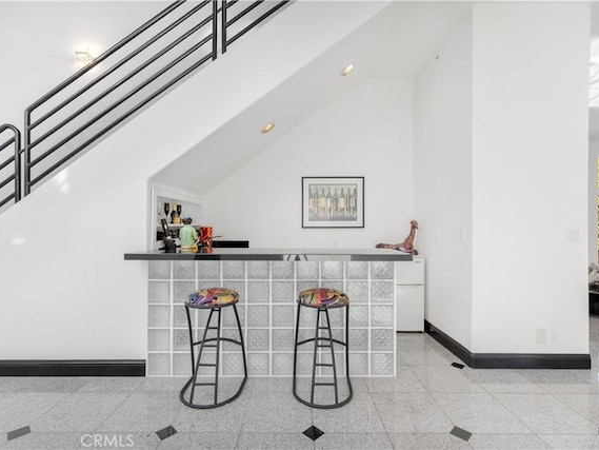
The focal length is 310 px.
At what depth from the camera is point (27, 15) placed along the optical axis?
3453 millimetres

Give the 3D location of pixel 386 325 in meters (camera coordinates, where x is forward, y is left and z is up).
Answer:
(2.67, -0.73, -0.84)

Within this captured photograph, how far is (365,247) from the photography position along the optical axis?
4393mm

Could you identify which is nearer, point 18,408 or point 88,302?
point 18,408

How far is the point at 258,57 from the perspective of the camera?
267 centimetres

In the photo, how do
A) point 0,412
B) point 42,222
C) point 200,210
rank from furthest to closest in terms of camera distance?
point 200,210, point 42,222, point 0,412

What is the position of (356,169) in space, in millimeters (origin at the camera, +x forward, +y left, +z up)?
(4440, -796, 788)

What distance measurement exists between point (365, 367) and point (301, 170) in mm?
2702

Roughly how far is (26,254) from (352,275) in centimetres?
272

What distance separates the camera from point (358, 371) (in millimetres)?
2657

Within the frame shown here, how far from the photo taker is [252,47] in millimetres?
2667

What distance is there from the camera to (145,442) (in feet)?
5.95

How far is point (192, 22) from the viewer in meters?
3.67

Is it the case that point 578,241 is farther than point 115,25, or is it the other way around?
point 115,25

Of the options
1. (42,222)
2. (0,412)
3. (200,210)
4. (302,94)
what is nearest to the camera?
(0,412)

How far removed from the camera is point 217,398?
225 cm

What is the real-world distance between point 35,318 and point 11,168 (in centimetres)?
205

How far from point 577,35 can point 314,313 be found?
337 centimetres

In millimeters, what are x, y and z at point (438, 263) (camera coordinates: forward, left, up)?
(3625, -1584, -444)

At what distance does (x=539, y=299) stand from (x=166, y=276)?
3.29 m

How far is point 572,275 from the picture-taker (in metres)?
2.86

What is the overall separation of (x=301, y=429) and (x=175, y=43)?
3072mm
